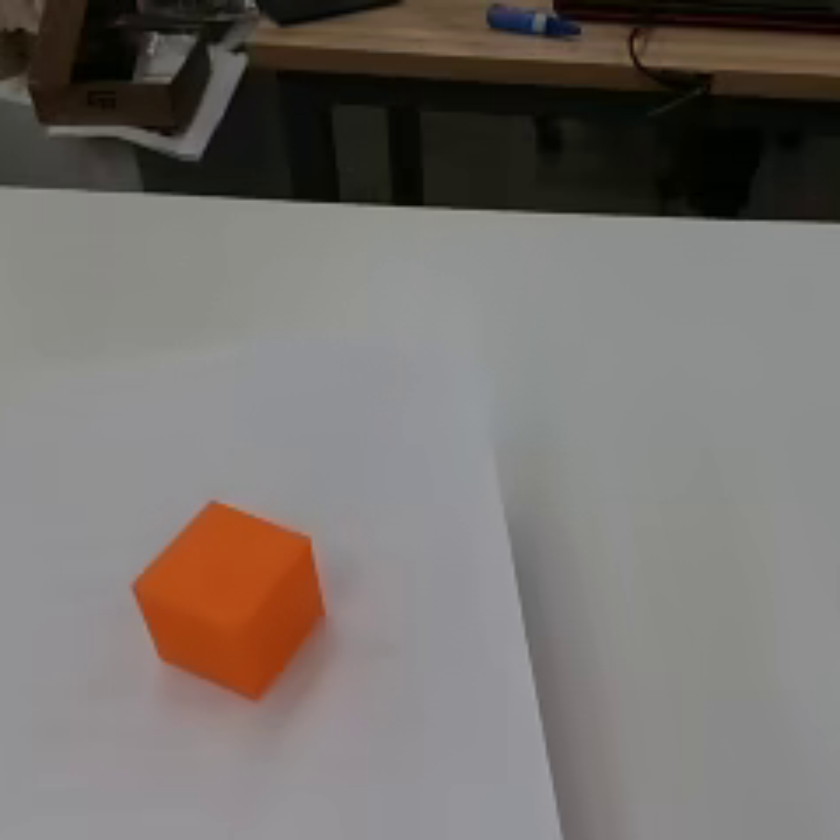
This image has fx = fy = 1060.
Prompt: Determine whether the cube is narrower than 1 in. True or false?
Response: false

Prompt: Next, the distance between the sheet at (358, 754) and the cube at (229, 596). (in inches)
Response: about 2.5 in

